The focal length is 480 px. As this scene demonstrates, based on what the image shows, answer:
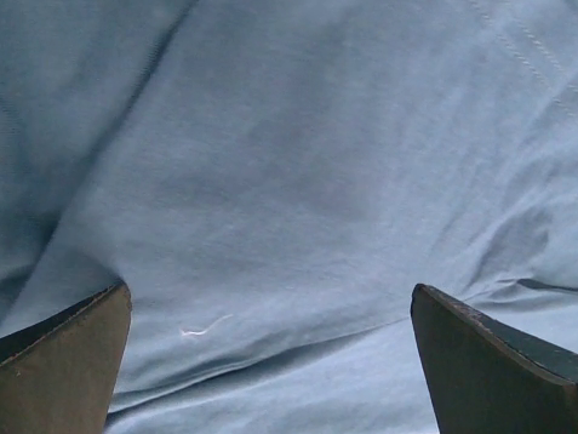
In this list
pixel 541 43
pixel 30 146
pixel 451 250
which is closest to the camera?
pixel 30 146

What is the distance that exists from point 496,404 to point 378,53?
97 millimetres

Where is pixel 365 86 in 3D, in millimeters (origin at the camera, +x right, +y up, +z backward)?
(23, 38, -141)

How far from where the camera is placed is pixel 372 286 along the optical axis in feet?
0.603

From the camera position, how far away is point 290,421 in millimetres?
229

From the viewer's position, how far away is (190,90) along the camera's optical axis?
122 mm

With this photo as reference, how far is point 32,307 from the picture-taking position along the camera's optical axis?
0.138 m

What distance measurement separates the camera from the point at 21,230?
0.416 feet

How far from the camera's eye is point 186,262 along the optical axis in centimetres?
14.5

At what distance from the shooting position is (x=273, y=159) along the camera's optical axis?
141mm

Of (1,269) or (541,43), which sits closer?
(1,269)

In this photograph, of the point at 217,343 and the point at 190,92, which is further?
the point at 217,343

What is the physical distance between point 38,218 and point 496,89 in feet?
0.493

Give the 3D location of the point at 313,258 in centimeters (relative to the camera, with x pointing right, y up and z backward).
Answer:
(0.9, -1.5, -16.3)

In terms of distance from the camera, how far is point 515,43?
0.505 ft

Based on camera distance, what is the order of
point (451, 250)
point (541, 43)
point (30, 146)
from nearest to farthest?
1. point (30, 146)
2. point (541, 43)
3. point (451, 250)

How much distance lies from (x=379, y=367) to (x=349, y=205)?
108mm

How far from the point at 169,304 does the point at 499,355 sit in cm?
10.3

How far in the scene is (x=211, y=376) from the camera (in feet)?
0.600

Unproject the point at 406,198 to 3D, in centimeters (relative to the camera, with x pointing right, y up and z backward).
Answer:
(4.2, 0.6, -16.9)

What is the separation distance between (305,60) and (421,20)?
0.036 meters

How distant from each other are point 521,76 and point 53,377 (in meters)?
0.166
